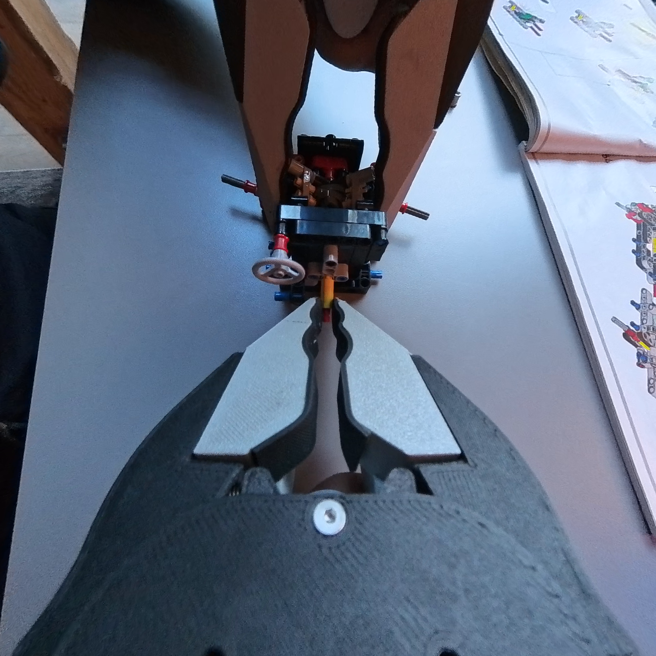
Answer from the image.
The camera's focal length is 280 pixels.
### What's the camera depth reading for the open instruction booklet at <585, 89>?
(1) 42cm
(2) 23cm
2

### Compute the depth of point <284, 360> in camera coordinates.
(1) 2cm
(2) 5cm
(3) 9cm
3

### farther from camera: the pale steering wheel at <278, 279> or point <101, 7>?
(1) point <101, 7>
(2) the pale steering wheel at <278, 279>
1

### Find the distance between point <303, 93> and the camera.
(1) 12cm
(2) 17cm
1

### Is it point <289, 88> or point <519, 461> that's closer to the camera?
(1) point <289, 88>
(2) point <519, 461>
2

